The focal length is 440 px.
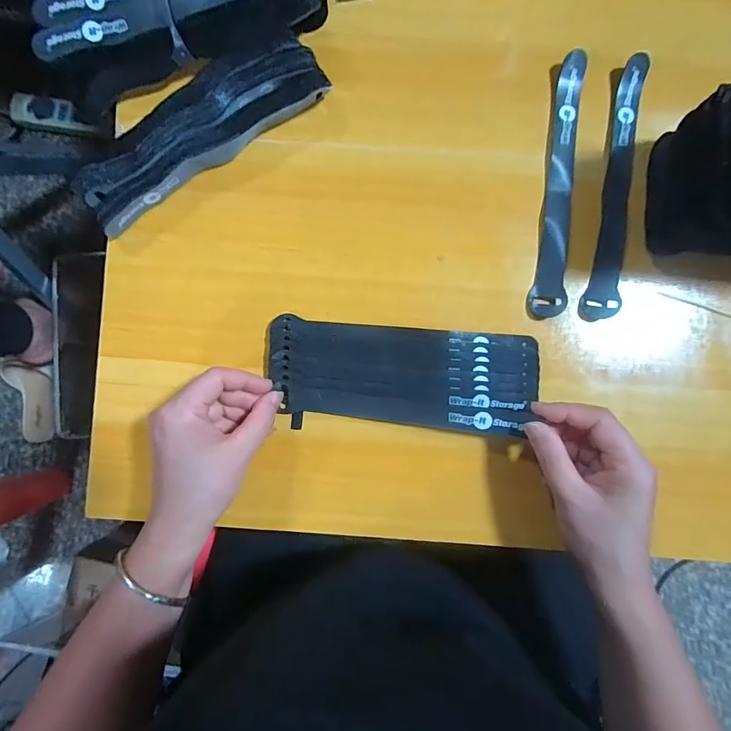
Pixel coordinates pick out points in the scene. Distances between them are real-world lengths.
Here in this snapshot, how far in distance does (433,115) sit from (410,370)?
20.1 cm

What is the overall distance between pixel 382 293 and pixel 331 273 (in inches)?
1.68

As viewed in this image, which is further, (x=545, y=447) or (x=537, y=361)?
(x=537, y=361)

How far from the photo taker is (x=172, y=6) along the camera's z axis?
315mm

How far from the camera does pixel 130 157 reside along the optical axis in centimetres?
32.6

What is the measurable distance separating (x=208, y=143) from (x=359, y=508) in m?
0.30

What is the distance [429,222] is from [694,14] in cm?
28.6

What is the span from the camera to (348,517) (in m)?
0.33

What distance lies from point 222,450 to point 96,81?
0.990ft

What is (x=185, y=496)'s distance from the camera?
27.4 centimetres

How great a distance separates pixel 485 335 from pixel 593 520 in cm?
14.4

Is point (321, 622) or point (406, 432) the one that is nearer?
point (321, 622)

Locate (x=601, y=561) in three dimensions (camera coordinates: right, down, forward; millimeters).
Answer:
(147, 122, 272)

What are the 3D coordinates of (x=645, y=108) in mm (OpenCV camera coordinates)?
(228, -209, 355)

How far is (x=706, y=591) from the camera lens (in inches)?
35.35

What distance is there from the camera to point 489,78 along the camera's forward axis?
13.68 inches

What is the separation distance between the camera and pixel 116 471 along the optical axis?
33.6cm

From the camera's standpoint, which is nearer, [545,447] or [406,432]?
[545,447]

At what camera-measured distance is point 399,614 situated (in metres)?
0.27

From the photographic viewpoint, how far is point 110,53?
1.071 feet

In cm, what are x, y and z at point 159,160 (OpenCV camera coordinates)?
(-15.4, -15.4, 32.7)
